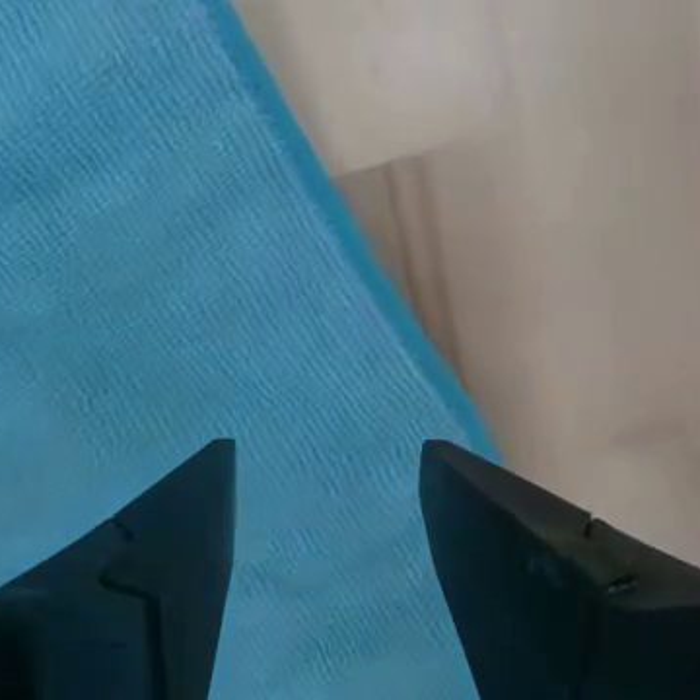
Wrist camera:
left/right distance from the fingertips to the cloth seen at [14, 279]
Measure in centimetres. Looks like 6.6 cm left.
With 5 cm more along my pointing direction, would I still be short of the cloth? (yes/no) no
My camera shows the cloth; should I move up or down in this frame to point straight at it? Go up to aim at the cloth.
